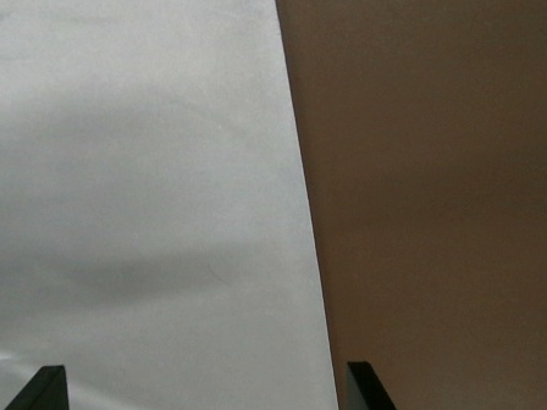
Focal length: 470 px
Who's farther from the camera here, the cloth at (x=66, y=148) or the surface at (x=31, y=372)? surface at (x=31, y=372)
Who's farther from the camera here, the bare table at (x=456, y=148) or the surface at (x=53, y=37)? bare table at (x=456, y=148)
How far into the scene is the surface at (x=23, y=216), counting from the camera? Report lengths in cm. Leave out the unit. 28.5
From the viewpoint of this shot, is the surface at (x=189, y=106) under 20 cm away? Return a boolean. False
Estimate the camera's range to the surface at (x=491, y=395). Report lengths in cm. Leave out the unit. 36.4
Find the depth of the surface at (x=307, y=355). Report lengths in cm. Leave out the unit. 33.5
